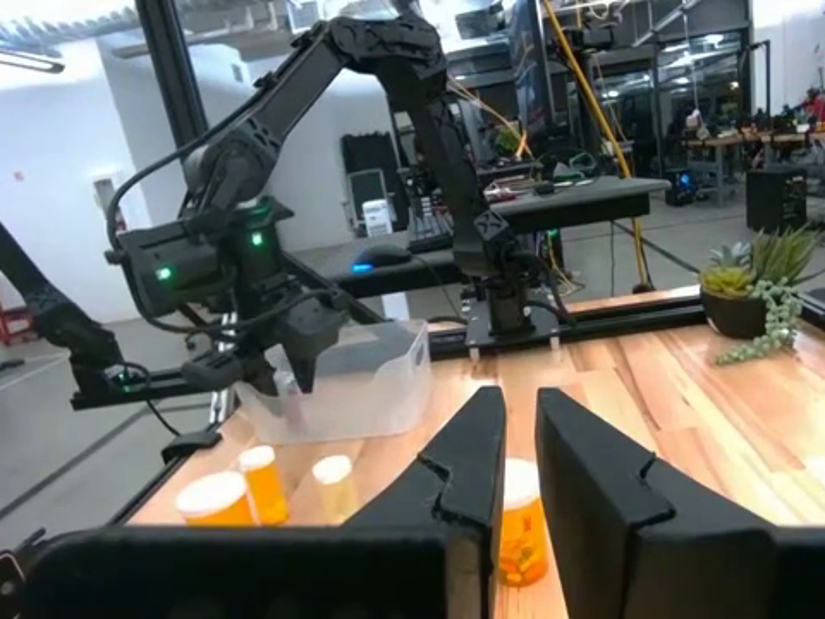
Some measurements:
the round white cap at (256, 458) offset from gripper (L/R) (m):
left: 0.184
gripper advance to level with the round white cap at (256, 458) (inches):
10.9
